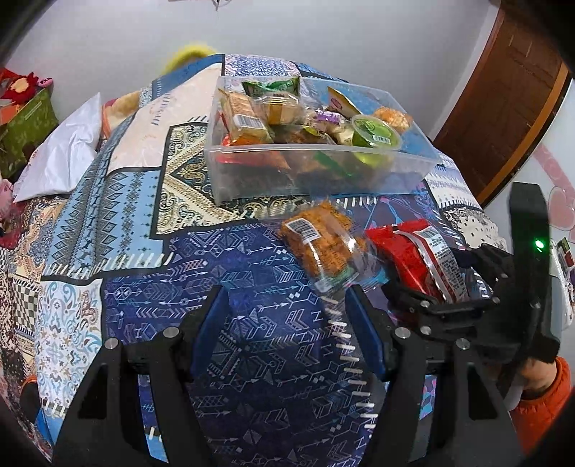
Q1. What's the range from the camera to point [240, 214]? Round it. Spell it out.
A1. twenty-one centimetres

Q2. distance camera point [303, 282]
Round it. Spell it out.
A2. seventeen centimetres

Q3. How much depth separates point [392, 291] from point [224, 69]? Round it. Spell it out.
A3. eighteen centimetres

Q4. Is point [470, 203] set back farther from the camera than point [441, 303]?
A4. yes

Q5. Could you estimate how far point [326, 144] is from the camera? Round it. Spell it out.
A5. eighteen centimetres

